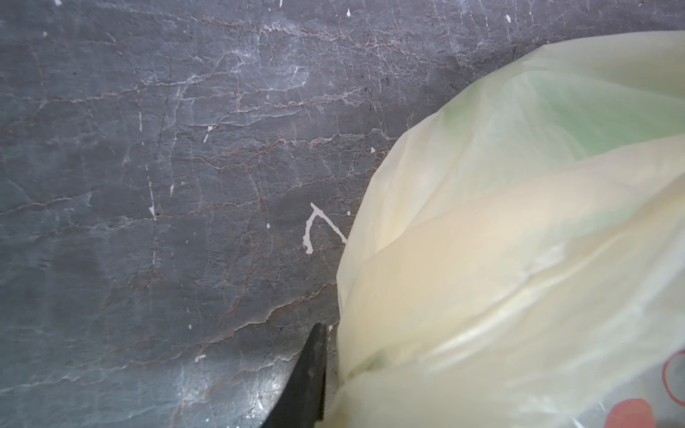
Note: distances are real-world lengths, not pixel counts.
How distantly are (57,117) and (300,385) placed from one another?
0.160 metres

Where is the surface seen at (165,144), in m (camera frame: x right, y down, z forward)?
(-0.091, -0.030, 0.123)

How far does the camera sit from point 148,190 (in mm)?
120

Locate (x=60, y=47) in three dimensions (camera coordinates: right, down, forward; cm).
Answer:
(-14.0, -7.4, 11.9)

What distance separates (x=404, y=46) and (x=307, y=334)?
0.174 meters

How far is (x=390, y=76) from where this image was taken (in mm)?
152

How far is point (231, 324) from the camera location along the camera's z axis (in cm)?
12.1

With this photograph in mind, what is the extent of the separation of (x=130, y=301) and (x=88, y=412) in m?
0.045

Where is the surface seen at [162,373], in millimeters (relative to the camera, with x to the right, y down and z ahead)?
(-84, 74, 113)

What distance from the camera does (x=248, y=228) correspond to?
0.127m

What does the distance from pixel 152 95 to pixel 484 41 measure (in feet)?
0.692

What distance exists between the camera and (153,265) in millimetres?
117

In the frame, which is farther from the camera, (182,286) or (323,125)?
(323,125)

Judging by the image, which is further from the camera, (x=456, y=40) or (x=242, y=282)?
(x=456, y=40)

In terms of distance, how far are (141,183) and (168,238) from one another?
2.9cm

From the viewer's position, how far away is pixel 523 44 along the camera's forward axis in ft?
0.577

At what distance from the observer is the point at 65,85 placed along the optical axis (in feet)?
0.386

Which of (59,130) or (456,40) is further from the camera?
(456,40)

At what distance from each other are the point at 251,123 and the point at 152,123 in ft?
0.159

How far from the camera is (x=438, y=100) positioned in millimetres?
157

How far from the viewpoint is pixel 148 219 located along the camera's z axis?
11.8cm
